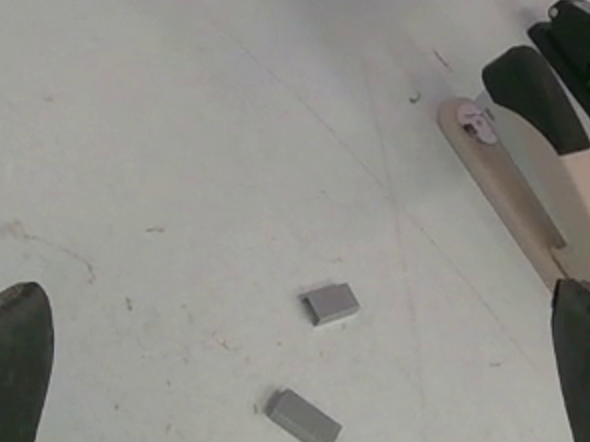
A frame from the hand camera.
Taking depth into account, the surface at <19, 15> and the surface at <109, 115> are 66 mm apart.
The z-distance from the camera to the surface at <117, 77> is 394 mm.
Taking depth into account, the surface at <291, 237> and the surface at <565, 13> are 275 mm apart.
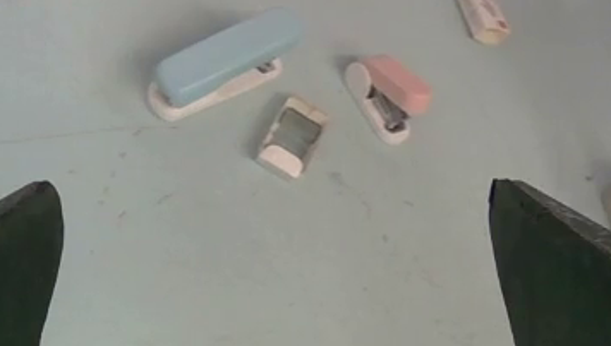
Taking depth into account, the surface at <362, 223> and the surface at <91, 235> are 178 mm apart.
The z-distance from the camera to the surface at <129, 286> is 411 mm.
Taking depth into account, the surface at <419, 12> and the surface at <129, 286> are 359 mm apart.
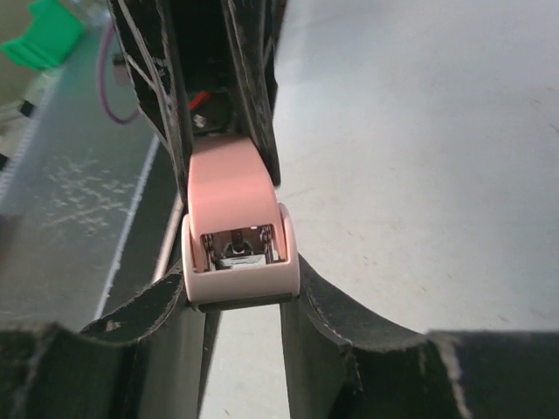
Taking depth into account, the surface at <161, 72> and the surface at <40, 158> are 617 mm apart.
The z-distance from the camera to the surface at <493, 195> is 294 mm.
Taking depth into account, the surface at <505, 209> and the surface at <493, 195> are 13 mm apart.
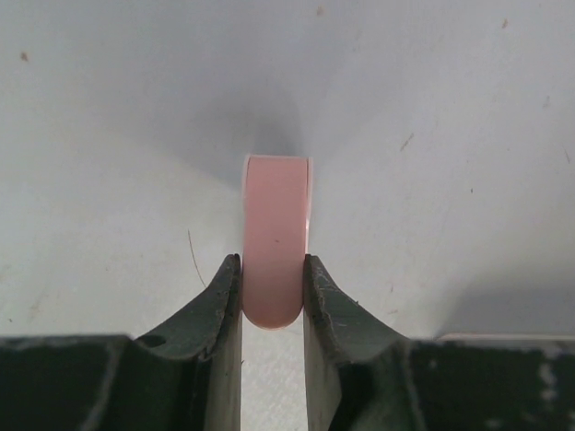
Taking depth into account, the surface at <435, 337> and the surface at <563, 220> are 94 mm apart.
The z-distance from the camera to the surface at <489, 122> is 191 mm.
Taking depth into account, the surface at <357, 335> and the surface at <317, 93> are 122 mm apart.
